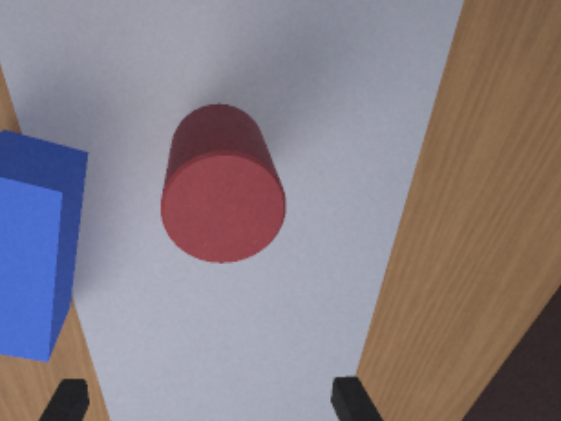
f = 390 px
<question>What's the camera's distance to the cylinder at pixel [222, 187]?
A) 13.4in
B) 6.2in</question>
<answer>B</answer>
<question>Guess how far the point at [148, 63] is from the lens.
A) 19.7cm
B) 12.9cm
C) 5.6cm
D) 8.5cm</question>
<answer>A</answer>
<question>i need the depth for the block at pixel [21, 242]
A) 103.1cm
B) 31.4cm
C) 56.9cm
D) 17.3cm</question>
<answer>D</answer>
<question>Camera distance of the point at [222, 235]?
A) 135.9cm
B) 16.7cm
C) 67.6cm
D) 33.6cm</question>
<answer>B</answer>
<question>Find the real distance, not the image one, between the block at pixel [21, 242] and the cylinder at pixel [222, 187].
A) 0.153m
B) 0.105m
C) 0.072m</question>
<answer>B</answer>
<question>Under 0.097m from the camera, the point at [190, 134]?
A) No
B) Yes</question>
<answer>A</answer>
